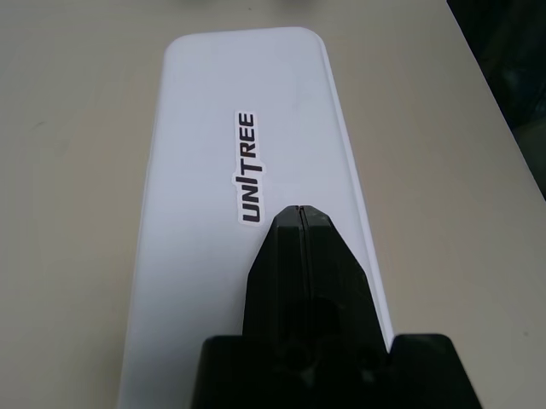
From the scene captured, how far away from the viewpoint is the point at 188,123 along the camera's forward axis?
14.3cm

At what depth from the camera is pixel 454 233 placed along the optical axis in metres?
0.141

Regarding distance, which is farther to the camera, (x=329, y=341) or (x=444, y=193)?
(x=444, y=193)

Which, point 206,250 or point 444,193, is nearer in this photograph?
point 206,250

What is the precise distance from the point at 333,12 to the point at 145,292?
20.4 centimetres

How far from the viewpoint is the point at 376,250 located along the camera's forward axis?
5.36 inches

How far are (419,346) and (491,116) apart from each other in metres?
0.161

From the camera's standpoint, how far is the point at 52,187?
15.0cm

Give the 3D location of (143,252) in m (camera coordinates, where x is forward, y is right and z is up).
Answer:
(0.119, -0.046, -0.017)

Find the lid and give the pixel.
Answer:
(248, 127)

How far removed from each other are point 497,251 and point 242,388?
0.128 meters

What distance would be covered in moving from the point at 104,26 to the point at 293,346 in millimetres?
224

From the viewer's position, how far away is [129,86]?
0.182 metres

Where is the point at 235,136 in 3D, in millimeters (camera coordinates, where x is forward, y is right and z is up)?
(138, -15, 28)

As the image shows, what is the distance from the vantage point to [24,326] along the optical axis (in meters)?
0.123

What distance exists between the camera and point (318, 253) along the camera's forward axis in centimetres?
8.4

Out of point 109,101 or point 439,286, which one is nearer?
point 439,286

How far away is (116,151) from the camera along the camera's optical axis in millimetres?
161
